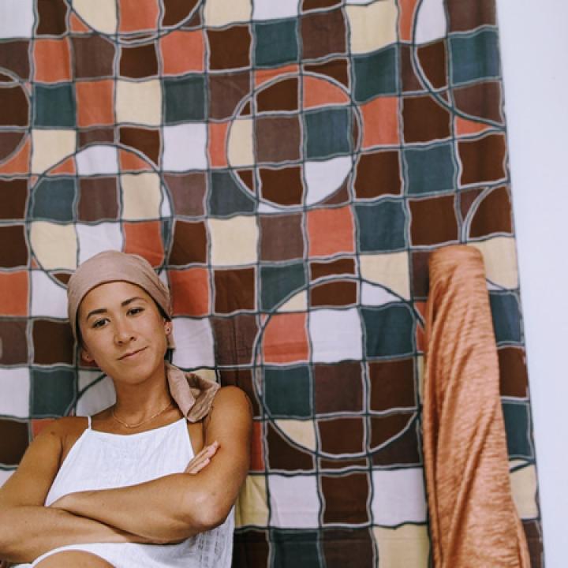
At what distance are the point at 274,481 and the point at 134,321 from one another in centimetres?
55

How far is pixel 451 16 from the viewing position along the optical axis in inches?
67.0

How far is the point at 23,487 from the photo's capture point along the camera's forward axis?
58.0 inches

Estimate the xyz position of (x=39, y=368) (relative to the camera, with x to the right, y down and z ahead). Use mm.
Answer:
(-677, 232, 1833)

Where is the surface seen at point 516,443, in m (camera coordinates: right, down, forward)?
(0.55, 0.38, 1.58)

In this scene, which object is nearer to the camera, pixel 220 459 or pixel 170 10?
pixel 220 459

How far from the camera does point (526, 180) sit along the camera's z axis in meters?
1.66

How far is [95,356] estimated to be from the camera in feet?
5.25

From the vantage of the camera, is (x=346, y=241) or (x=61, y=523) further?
(x=346, y=241)

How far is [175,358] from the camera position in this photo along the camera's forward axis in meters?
1.79

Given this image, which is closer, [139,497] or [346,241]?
[139,497]

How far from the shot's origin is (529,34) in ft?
5.61

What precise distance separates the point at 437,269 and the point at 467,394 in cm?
30

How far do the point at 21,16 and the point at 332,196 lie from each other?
3.50 feet

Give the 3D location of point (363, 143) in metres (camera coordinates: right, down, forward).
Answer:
(0.21, -0.37, 1.74)

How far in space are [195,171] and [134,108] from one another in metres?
0.26

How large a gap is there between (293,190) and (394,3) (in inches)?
21.8

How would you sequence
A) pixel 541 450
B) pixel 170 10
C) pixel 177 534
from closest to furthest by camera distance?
pixel 177 534
pixel 541 450
pixel 170 10

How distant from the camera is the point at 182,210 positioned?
1.83 metres

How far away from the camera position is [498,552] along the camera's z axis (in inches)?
53.3

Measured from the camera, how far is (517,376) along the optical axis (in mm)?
1585

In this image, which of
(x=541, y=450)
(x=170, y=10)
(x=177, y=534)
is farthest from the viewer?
(x=170, y=10)

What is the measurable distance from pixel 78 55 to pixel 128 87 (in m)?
0.18
